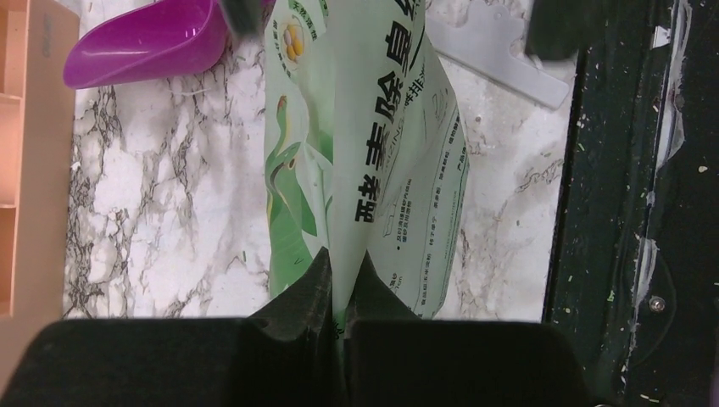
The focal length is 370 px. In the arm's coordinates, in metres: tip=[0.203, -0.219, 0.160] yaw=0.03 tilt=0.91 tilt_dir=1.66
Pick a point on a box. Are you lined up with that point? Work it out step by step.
Box: pixel (38, 25)
Spot straight below the gripper: (367, 237)
Gap right in the image: about -0.242 m
Gap up in the image: about 0.160 m
Image right, in the arm's axes = (cos(yaw), sin(yaw)) = (cos(0.03), sin(0.03)) = (1.000, 0.030)
Image up, in the arm's axes = (-sin(yaw), cos(yaw)) = (-0.030, 1.000)
Move = gap right * image right + gap up * image up = -0.242 * (1.000, 0.030) + 0.160 * (-0.030, 1.000) = (-0.247, 0.153) m
Target = tip + move = (0.203, -0.219) + (-0.247, 0.153) = (-0.044, -0.066) m
Distance to move = sqrt((-0.247)^2 + 0.153^2) = 0.291 m
Lined up (within 0.02 m)? 0.291 >= 0.02, so no
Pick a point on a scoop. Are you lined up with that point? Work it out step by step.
Scoop: pixel (151, 29)
Spot straight below the gripper: (367, 237)
Gap right in the image: about -0.161 m
Gap up in the image: about 0.160 m
Image right, in the arm's axes = (cos(yaw), sin(yaw)) = (cos(0.03), sin(0.03)) = (1.000, 0.030)
Image up, in the arm's axes = (-sin(yaw), cos(yaw)) = (-0.030, 1.000)
Move = gap right * image right + gap up * image up = -0.161 * (1.000, 0.030) + 0.160 * (-0.030, 1.000) = (-0.166, 0.155) m
Target = tip + move = (0.203, -0.219) + (-0.166, 0.155) = (0.037, -0.064) m
Distance to move = sqrt((-0.166)^2 + 0.155^2) = 0.227 m
Lined up (within 0.02 m)? 0.227 >= 0.02, so no
